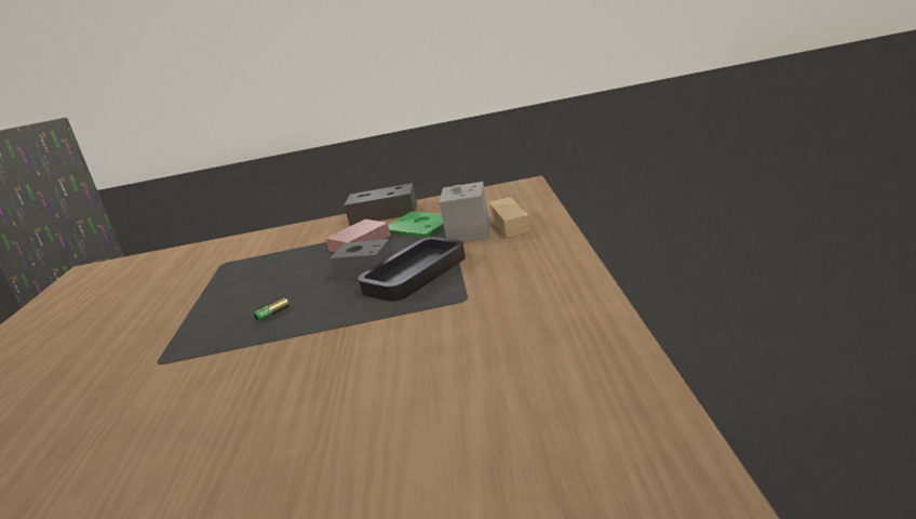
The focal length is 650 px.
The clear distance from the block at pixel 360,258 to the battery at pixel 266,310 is 3.6in.
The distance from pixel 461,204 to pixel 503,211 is 3.2in.
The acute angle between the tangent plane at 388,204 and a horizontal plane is 90°.
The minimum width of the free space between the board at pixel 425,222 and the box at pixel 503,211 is 2.5in.
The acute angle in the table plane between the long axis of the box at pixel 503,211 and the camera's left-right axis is 79°.
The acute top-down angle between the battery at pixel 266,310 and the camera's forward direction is 51°.
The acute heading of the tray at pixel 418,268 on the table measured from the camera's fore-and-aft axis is 44°.
